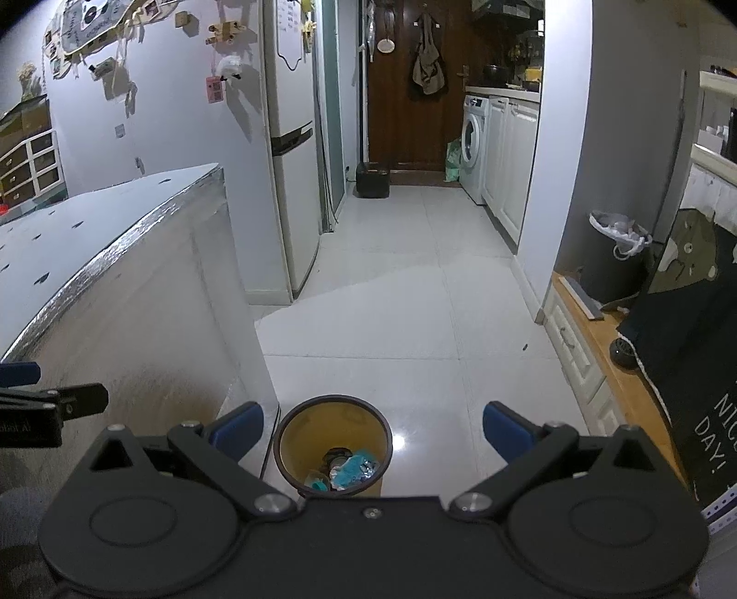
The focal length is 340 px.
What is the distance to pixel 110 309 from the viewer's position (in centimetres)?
31.0

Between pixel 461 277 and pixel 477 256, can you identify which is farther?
pixel 477 256

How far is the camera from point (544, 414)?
1.003m

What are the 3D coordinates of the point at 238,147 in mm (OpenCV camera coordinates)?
(-490, -611, 1030)

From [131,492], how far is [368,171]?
2635 mm

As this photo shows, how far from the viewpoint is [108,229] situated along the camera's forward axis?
0.350 m

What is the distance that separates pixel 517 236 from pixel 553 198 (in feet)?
1.742

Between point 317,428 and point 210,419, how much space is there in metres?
0.295

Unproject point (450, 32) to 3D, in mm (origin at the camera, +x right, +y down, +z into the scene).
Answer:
(642, -2518, 2167)

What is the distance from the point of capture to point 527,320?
54.03 inches

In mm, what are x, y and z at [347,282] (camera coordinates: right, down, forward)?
(-140, -179, 1603)

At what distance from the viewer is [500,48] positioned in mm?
2198

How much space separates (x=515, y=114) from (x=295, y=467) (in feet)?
6.154

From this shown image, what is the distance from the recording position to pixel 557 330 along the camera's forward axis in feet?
3.886

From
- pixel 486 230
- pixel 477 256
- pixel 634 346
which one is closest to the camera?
pixel 634 346

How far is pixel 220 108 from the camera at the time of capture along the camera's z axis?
0.933 m

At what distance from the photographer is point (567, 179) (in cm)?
103.2

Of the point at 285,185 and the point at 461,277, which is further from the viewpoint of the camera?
the point at 461,277

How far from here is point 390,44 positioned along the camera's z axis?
225.6 centimetres

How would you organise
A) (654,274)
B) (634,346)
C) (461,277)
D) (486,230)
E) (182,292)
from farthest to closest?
1. (486,230)
2. (461,277)
3. (634,346)
4. (654,274)
5. (182,292)

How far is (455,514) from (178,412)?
53.6 cm

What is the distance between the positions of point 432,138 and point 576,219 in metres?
2.190

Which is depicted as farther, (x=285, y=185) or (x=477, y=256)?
(x=477, y=256)
